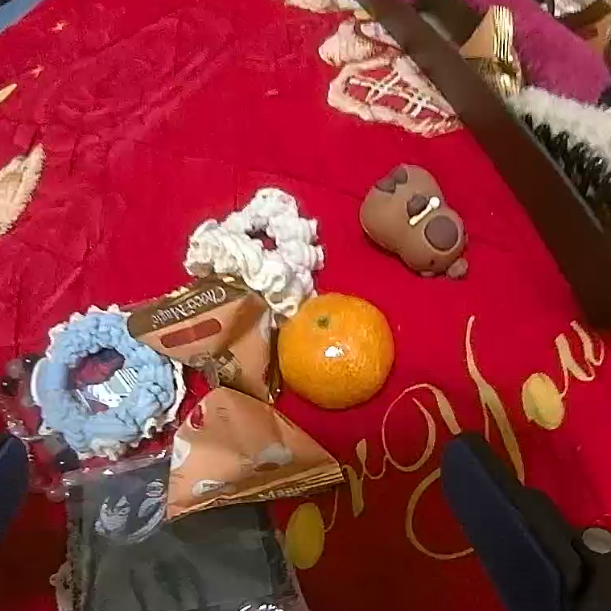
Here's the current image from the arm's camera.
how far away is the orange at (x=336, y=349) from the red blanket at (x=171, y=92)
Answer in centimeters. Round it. 24 centimeters
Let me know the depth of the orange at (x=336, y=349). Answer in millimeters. 151 millimeters
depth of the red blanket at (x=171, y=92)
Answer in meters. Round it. 0.32 meters
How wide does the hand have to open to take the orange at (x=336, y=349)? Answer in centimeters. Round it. 4 centimeters
